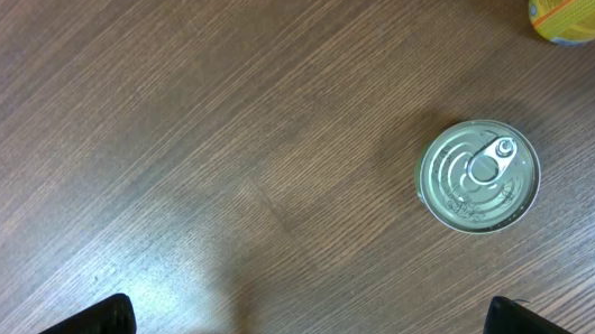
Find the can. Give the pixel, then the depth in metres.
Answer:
(479, 175), 0.236 metres

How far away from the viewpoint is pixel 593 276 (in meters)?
0.253

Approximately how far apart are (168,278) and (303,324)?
12.1cm

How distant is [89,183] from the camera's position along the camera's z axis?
31.9 cm

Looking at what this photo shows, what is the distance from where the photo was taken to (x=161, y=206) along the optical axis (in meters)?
0.309

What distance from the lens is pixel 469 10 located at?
10.18 inches

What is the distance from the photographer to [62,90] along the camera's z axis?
0.318m

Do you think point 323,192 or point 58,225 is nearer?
point 323,192

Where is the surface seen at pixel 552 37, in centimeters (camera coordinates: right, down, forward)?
(17.0, -8.6, 23.7)

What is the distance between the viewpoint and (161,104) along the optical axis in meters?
0.303

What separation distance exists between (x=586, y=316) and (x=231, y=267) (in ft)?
0.894

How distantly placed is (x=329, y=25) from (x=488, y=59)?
4.66 inches

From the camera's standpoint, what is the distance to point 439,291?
27.2 cm

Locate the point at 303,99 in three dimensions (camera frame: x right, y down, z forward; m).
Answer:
(0.005, -0.052, 0.283)

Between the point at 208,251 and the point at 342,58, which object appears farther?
the point at 208,251

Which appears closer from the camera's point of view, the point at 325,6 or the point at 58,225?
the point at 325,6

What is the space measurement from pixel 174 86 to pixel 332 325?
0.232 metres

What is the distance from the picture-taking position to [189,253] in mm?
307

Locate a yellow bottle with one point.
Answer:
(594,6)
